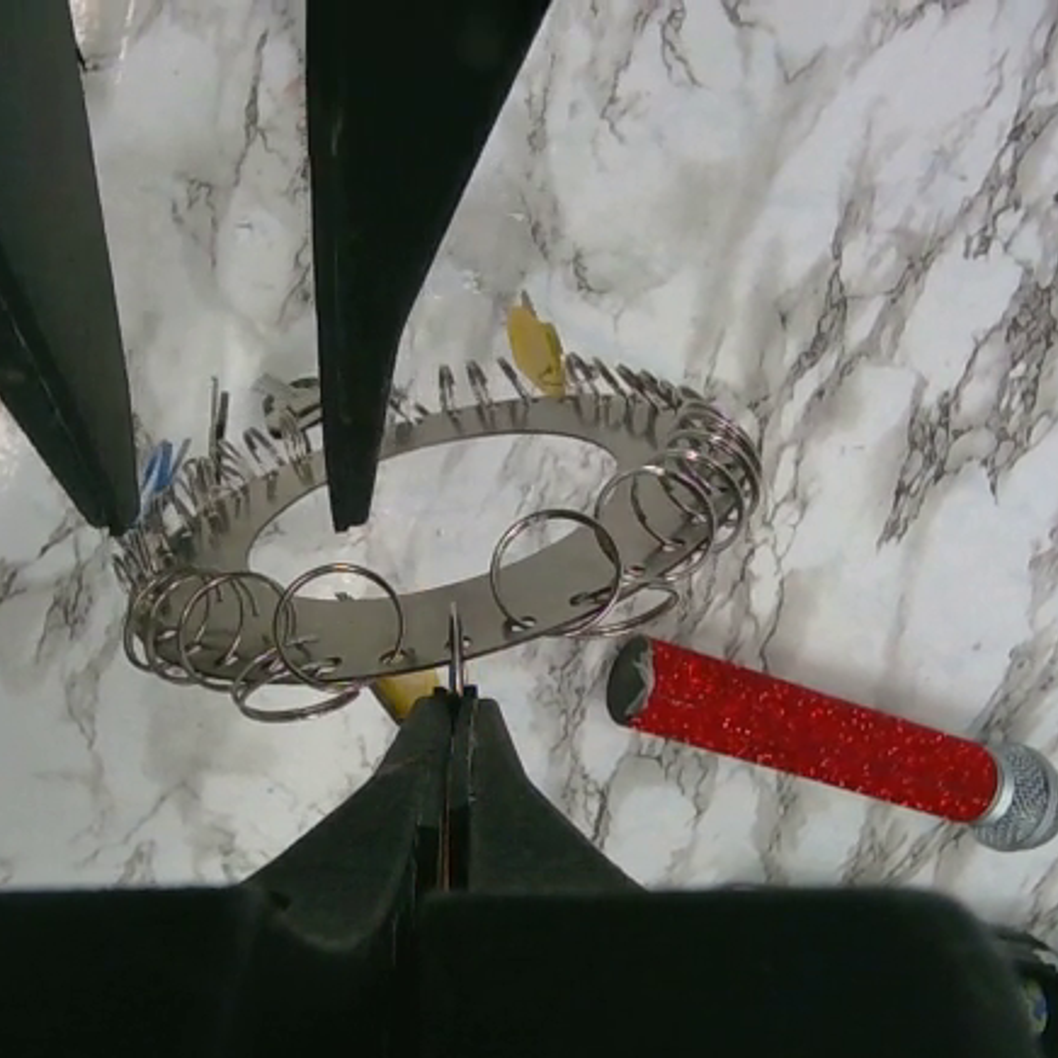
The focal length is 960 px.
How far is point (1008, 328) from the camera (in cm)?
39.2
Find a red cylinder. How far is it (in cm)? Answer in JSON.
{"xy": [673, 692], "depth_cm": 38.3}
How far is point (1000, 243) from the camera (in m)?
0.38
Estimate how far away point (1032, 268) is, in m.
0.38
